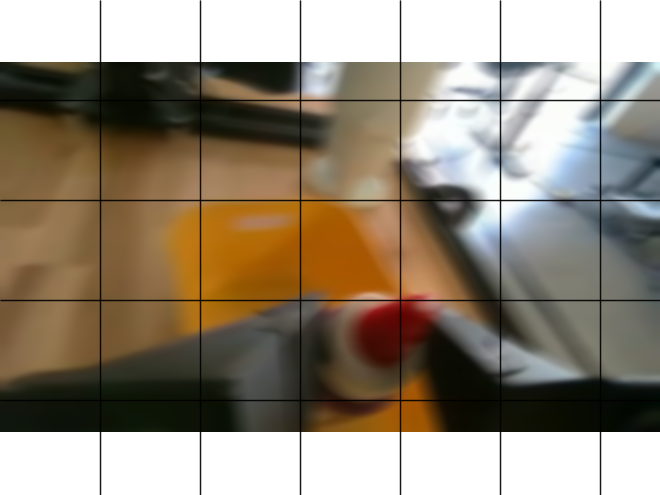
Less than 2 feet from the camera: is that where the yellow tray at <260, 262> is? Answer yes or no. yes
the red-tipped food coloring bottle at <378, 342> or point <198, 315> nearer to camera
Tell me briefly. The red-tipped food coloring bottle at <378, 342>, by the look of it.
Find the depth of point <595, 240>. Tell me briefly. Around 7.6 feet.
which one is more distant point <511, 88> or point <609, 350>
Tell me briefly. Point <511, 88>.
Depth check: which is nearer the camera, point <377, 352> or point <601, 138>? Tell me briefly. Going with point <377, 352>.
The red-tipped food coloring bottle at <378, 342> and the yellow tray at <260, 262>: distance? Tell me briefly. That's roughly 0.8 feet.
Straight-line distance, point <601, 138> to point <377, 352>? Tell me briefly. It's about 17.1 feet.
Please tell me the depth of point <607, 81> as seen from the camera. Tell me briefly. Maybe 12.5 feet.
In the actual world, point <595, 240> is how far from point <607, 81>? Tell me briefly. Roughly 8.9 feet in a straight line.
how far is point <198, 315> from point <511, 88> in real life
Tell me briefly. Roughly 12.4 feet in a straight line.
